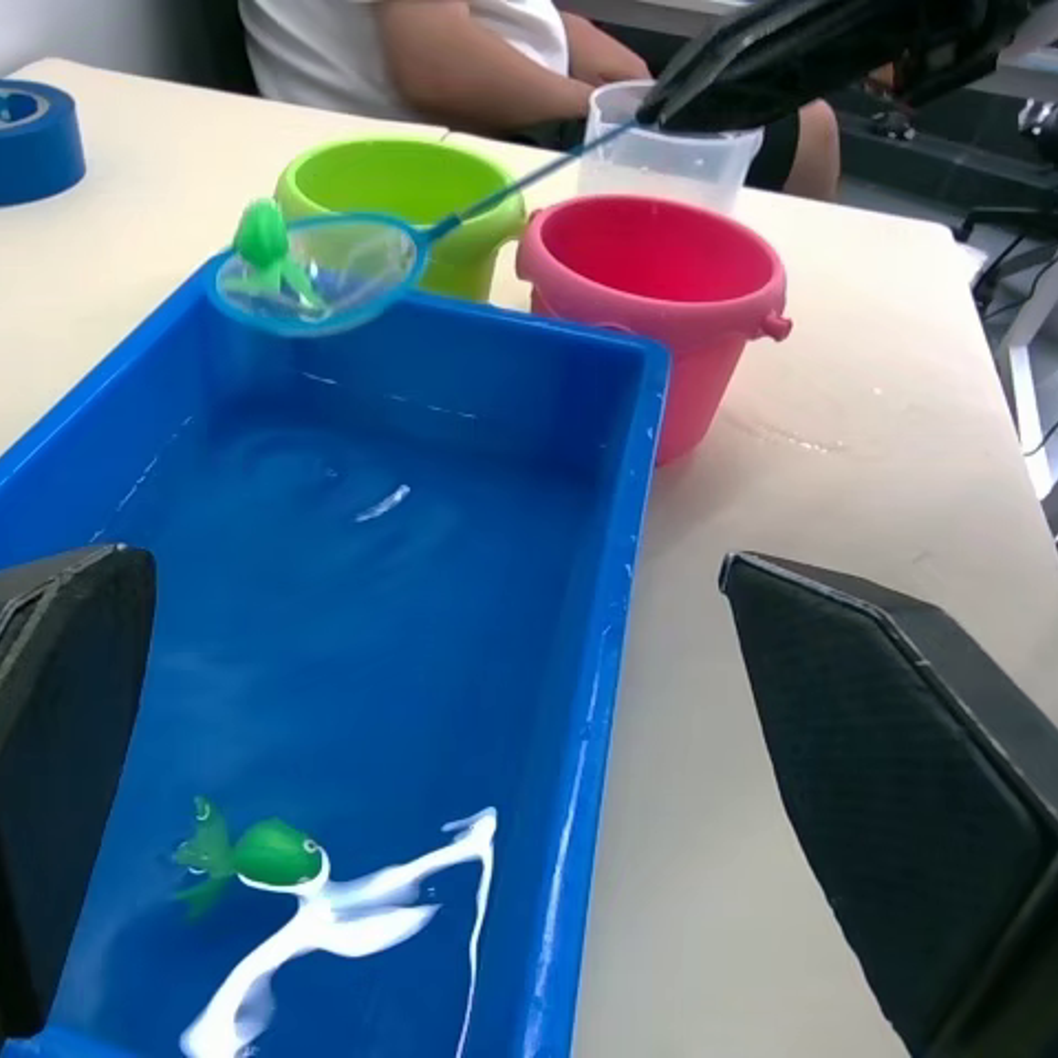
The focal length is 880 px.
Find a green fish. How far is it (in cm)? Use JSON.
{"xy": [274, 858], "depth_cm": 21.2}
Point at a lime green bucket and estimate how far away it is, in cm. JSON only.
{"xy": [415, 181], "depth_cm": 41.9}
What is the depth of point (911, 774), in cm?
6.5
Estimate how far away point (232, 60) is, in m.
1.005
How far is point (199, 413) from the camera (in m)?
0.345
